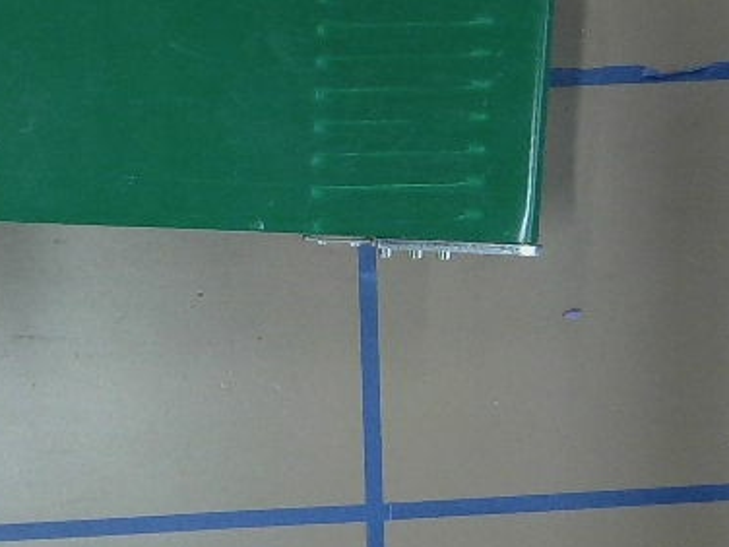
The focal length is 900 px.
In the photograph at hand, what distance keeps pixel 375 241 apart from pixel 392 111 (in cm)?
6.3

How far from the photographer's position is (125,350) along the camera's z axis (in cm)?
49.8

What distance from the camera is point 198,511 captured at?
0.515 meters

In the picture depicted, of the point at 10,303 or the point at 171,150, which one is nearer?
the point at 171,150

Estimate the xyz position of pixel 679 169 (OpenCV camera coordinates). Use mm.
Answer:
(177, -59, 510)

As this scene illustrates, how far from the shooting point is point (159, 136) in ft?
1.364

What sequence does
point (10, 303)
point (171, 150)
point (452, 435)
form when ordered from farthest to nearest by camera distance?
point (452, 435) > point (10, 303) > point (171, 150)

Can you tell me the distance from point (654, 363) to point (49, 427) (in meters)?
0.346

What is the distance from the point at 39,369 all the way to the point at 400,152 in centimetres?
23.8

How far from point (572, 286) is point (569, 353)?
3.9 cm

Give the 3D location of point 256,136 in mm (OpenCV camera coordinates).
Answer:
(-51, -65, 419)

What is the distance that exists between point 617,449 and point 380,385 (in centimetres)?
14.3

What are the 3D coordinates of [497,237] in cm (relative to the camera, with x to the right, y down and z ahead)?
(6.4, -1.7, 43.4)

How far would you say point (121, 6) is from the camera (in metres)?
0.407

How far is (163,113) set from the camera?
0.414 meters

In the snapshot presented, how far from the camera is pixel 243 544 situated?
1.706ft

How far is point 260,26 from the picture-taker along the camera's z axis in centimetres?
41.3

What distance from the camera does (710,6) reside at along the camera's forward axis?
1.635ft

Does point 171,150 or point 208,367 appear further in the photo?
point 208,367

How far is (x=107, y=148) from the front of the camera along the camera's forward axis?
0.414 m

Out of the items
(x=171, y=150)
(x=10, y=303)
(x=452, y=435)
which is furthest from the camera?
(x=452, y=435)

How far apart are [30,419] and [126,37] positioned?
0.226 meters

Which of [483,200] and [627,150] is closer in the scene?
[483,200]
